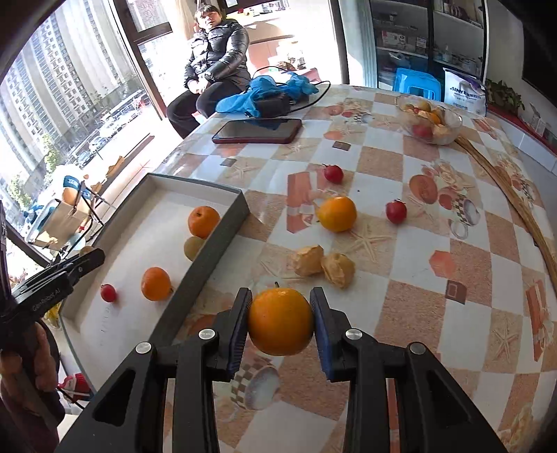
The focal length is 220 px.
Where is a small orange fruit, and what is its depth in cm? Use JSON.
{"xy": [204, 219], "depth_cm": 21.5}
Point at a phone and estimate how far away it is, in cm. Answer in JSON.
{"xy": [273, 129], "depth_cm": 33.2}
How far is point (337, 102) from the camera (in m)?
0.374
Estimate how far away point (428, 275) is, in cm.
16.5
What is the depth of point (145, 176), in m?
0.291
